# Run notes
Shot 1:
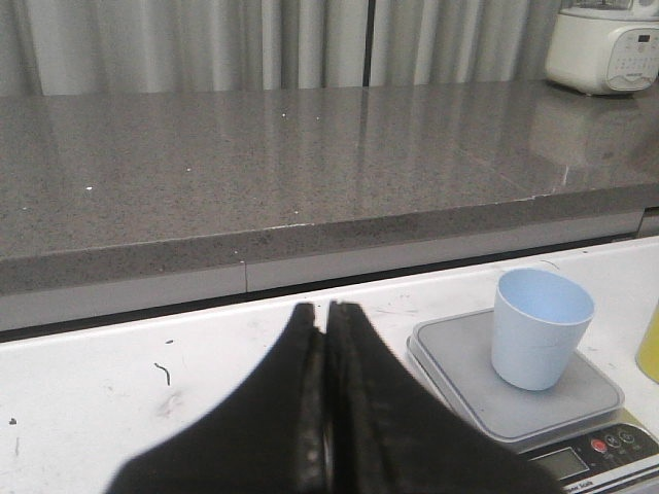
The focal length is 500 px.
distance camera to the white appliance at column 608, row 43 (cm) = 109.2
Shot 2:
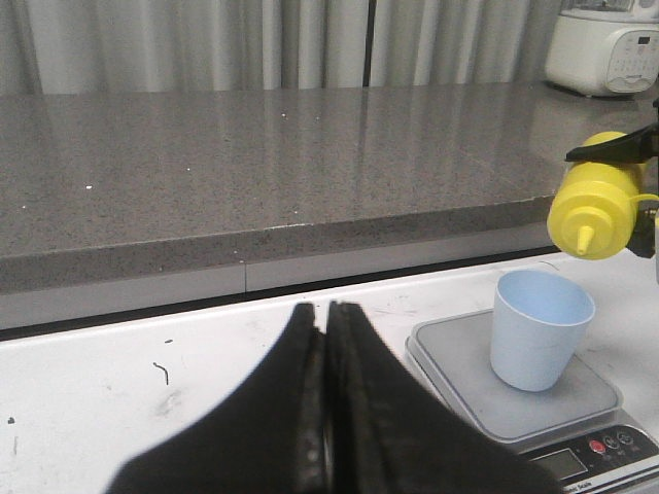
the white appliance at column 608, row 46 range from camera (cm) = 109.4
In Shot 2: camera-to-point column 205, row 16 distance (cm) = 104.7
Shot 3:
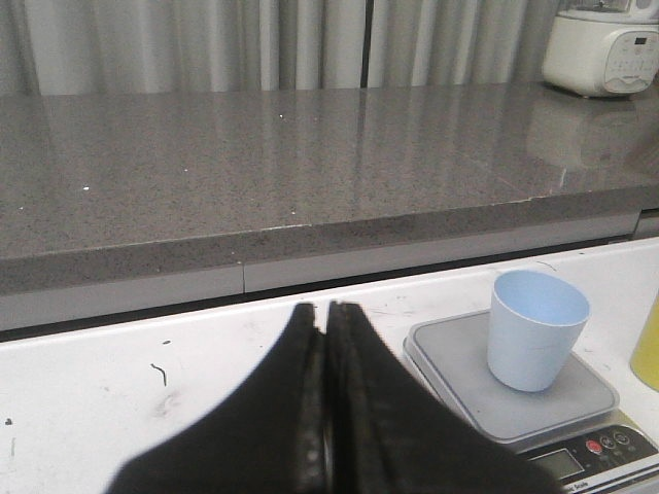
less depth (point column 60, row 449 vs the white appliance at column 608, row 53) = point column 60, row 449
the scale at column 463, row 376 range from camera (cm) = 44.8
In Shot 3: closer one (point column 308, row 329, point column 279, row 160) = point column 308, row 329
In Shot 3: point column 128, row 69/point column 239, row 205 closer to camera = point column 239, row 205
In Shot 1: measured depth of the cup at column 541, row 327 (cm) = 38.9
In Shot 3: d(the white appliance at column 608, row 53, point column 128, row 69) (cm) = 102.4
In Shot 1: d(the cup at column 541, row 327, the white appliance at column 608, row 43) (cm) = 94.9
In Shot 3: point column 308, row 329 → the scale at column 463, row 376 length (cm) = 37.8
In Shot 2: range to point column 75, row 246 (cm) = 50.5
